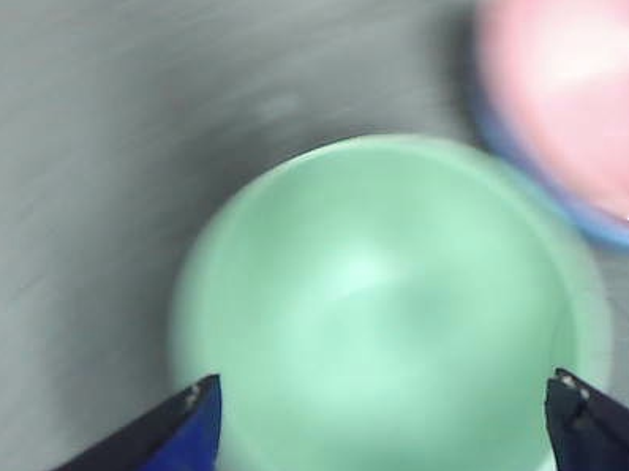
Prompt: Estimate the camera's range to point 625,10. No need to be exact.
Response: 34 centimeters

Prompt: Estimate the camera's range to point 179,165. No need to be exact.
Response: 37 centimeters

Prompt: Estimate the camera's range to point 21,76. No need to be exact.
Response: 40 centimeters

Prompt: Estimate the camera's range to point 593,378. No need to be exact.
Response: 32 centimeters

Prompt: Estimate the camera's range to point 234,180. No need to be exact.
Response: 37 centimeters

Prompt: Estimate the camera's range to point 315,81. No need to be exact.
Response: 38 centimeters

